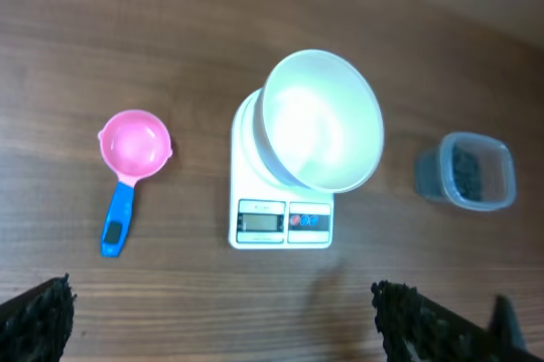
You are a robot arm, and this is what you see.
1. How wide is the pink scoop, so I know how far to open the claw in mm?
Roughly 75 millimeters.
